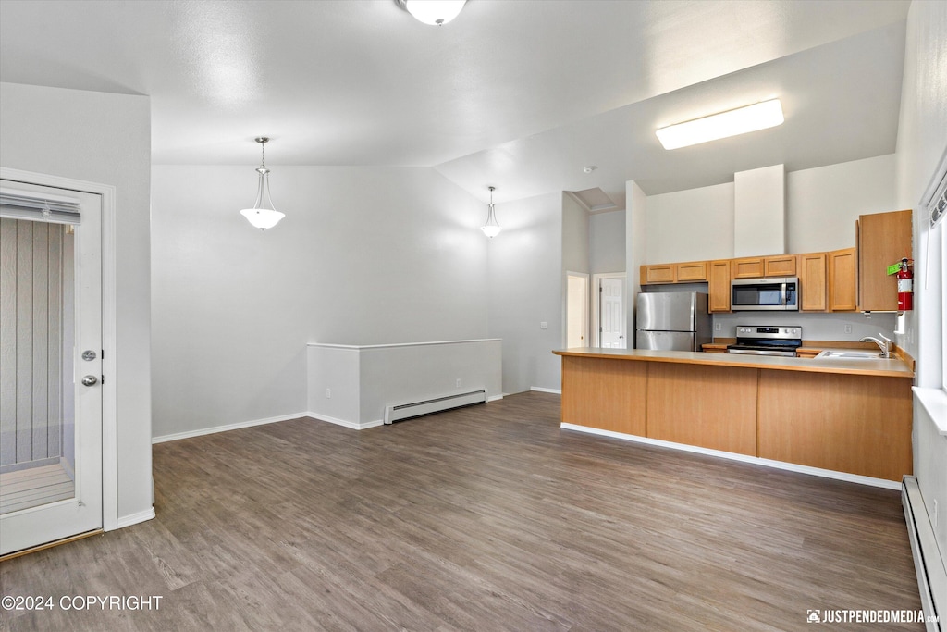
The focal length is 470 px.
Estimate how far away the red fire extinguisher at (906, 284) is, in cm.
312.3
